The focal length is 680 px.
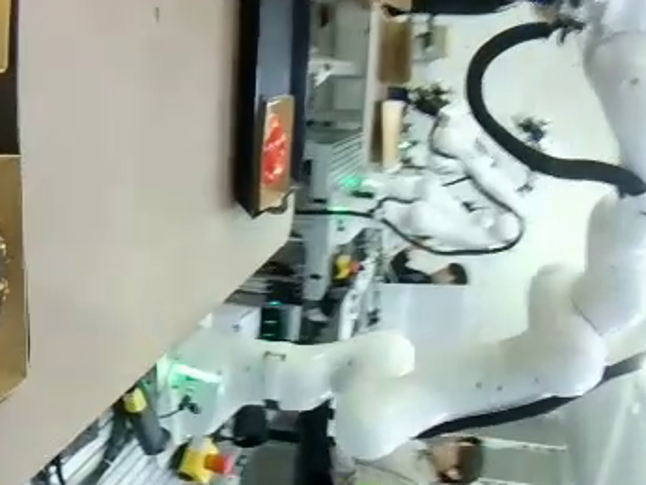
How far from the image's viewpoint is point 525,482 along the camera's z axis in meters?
4.394

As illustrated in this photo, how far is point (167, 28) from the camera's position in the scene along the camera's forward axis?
24.98 inches

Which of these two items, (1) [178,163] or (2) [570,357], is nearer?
(1) [178,163]

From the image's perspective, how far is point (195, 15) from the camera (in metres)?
0.700

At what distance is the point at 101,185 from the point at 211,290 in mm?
330

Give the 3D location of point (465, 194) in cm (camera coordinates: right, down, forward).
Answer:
(57.4, -19.2, 267.3)

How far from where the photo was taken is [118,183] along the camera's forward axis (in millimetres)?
567

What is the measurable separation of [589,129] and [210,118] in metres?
3.844

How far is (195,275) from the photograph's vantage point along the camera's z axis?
2.558ft

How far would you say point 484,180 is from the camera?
2.591m

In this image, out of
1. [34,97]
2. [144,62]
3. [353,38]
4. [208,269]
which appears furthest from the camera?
[353,38]

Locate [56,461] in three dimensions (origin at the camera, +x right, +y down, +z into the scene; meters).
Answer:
(-0.315, 0.264, 0.739)

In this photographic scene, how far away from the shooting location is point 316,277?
8.634ft

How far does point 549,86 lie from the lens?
4.123 meters

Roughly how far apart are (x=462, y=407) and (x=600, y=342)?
0.757ft

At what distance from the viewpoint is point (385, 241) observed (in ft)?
9.882

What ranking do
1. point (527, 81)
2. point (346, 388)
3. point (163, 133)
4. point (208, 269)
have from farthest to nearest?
point (527, 81)
point (346, 388)
point (208, 269)
point (163, 133)

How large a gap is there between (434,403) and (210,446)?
46.0 cm

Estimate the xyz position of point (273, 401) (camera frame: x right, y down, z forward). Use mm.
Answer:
(-78, 262, 1089)

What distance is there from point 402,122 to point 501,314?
5.924 ft

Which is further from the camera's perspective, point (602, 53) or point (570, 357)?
point (570, 357)

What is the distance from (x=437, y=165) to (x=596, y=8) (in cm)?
206.4
